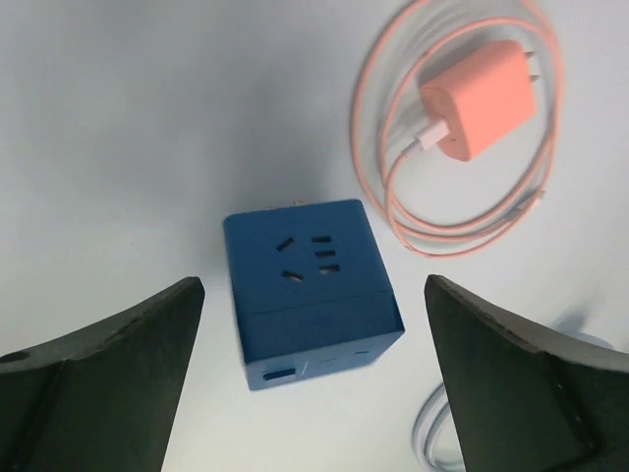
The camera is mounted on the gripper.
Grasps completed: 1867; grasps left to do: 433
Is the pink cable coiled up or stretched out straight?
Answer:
coiled up
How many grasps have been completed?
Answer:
1867 grasps
What is the distance between the blue cube socket at (311,285) and the spot at pixel (24,88), measured point to point in centimeters? Format: JSON
Answer:
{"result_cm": 12.7}
Depth reading at the blue cube socket at (311,285) in centimeters? Format: JSON
Answer:
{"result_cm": 13.0}
How much is the distance from the pink plug at (477,98) to the spot at pixel (108,389) in centimeters? Format: JSON
Answer:
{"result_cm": 17.9}
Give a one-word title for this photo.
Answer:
Chargers
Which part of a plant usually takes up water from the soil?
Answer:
the roots
For this image, determine the depth of the spot at pixel (274,18). Give it in centimeters. Format: JSON
Answer:
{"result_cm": 15.8}
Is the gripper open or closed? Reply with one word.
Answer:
open
